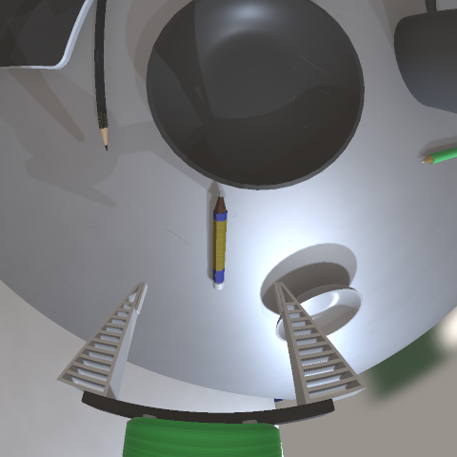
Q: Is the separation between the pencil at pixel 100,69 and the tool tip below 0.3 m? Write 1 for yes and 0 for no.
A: 1
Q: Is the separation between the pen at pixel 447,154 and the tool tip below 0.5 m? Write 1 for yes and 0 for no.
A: 1
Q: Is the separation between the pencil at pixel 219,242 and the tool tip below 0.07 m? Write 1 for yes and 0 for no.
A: 1
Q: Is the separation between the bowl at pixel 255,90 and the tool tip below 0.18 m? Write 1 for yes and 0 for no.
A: 1
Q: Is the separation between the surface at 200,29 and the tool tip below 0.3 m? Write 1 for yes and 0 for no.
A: 1
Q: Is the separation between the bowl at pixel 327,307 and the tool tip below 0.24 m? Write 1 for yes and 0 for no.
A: 1
